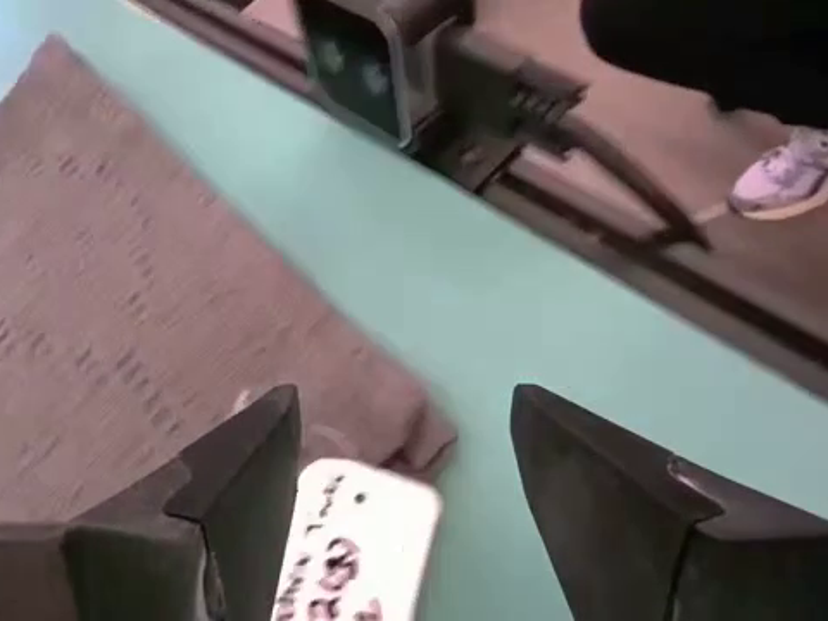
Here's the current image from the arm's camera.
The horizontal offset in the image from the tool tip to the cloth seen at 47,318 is 0.113 meters to the left.
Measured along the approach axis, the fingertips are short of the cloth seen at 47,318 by 0.078 meters.
